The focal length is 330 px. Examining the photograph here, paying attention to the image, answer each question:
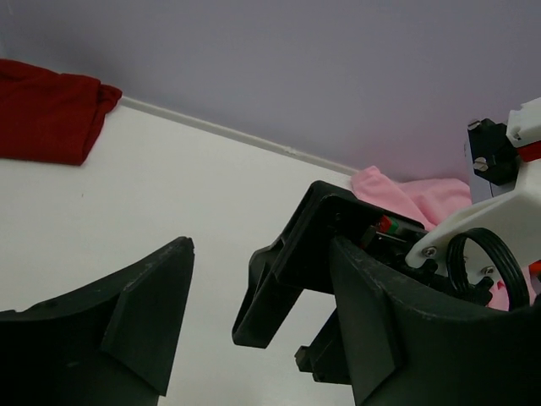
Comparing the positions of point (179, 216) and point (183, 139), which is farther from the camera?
point (183, 139)

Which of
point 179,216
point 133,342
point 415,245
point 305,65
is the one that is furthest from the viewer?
point 305,65

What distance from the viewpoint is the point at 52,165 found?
54.3 centimetres

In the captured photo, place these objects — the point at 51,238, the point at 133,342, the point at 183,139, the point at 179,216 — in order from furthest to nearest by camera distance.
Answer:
the point at 183,139 > the point at 179,216 > the point at 51,238 > the point at 133,342

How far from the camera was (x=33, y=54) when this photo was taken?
670mm

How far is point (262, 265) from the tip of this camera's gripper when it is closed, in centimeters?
5.2

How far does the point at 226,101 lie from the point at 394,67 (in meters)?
0.326

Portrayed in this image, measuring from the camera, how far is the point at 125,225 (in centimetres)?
50.9

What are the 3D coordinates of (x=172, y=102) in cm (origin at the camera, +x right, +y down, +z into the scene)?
(-21.5, -22.3, 70.1)

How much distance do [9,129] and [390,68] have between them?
2.139 feet

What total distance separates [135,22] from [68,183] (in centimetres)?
30.9

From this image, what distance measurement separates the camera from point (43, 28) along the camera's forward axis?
2.046 feet

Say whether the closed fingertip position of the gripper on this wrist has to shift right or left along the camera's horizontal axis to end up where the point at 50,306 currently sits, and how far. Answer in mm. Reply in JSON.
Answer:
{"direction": "left", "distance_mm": 45}

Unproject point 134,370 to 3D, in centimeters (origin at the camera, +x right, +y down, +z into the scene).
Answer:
(-3.9, 4.6, 9.4)

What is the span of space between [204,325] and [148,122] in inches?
16.83

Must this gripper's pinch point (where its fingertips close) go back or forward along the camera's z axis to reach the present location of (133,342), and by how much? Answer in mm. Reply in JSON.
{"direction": "back", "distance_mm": 57}

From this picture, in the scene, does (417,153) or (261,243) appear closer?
(261,243)

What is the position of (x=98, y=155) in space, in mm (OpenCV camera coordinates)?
(-308, -93, 580)

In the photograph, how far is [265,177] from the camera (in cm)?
65.1

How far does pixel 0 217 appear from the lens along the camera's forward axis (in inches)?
18.33

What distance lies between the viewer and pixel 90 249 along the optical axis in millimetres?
469

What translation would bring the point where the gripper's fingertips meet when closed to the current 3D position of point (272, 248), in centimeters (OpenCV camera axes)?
(0.6, 0.7, 3.8)

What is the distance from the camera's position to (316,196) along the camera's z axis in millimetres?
133

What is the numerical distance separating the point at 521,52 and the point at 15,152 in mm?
825

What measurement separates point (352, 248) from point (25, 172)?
0.584 m

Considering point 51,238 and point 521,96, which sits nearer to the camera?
point 51,238

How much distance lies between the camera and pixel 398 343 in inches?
2.87
